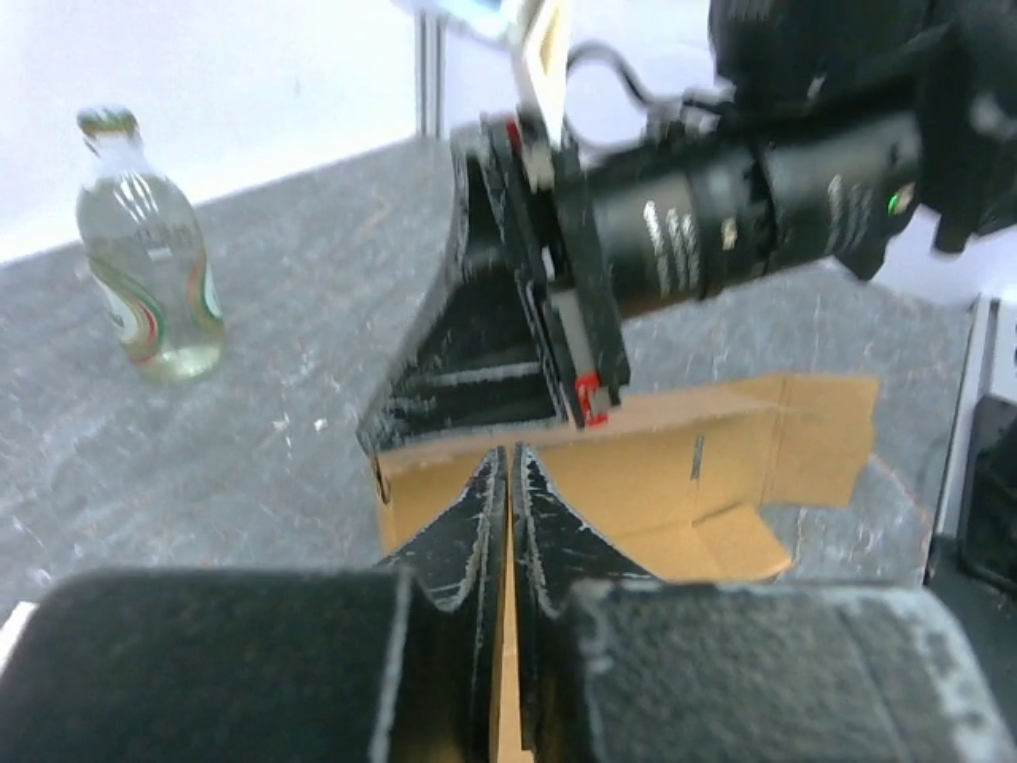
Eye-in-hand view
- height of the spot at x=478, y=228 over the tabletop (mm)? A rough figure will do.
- 200 millimeters
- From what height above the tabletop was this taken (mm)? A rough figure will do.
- 284 millimeters
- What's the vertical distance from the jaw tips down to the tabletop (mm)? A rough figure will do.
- 176 millimeters
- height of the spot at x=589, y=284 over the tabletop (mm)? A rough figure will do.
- 193 millimeters
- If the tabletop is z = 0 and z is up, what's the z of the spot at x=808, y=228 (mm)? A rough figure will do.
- 208 millimeters
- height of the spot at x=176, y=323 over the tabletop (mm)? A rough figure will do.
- 48 millimeters
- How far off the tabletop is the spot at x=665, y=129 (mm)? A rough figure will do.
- 226 millimeters
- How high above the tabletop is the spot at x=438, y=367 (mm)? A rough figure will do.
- 147 millimeters
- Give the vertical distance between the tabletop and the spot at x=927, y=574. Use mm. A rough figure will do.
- 0 millimeters
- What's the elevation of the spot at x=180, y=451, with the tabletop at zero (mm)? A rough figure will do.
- 0 millimeters
